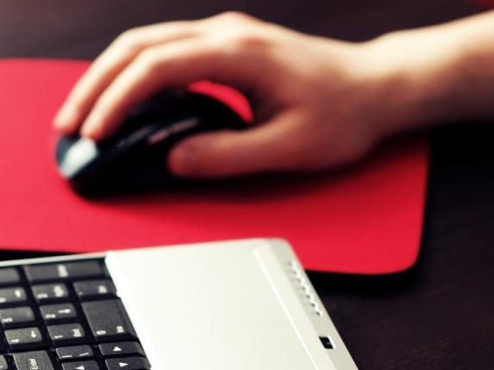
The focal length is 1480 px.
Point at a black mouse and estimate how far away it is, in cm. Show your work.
Position in the image: (141, 143)
Endpoints: (65, 178), (225, 104)
Apparent span = √((225 - 65)² + (178 - 104)²) = 176 px
Physical span ≈ 8.6 cm
Distance from the camera = focal length · physical span / apparent span = 1480 · 8.6 / 176 = 72.3 cm
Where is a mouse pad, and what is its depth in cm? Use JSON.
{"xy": [46, 214], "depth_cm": 70.8}
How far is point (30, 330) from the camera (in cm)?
62.8
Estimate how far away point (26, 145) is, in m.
0.751
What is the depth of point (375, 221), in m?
0.714
